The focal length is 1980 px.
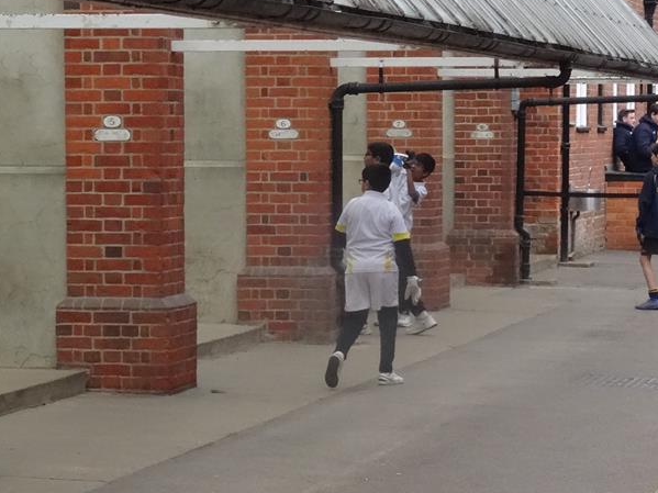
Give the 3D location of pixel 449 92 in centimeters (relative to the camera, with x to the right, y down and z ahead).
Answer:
(140, -178, 2296)

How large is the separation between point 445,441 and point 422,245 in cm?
868

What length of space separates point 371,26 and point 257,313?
7018 millimetres

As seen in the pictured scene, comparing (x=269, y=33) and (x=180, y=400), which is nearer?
(x=180, y=400)

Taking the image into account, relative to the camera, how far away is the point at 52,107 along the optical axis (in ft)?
47.2

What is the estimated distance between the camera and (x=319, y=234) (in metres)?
17.6

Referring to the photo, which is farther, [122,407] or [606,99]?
[606,99]

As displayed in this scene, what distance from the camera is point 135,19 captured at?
1129 centimetres

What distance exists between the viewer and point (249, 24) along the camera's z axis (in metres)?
10.4

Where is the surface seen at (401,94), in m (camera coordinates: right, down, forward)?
(0.79, -1.64, 21.48)

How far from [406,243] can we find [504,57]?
4.90 m

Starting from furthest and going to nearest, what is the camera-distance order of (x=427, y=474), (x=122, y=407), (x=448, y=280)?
1. (x=448, y=280)
2. (x=122, y=407)
3. (x=427, y=474)

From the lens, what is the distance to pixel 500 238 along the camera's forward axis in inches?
955

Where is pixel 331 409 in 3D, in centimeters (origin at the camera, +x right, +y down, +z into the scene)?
(1, 113, 1372)

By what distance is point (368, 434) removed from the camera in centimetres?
1255

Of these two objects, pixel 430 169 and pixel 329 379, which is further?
pixel 430 169

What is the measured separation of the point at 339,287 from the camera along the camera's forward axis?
17948 millimetres

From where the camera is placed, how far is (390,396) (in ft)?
47.1

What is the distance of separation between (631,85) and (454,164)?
877cm

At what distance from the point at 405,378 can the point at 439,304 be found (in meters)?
5.77

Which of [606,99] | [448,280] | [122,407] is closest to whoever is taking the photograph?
[122,407]

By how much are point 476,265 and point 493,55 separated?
11191 mm

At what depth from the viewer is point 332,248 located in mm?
17827
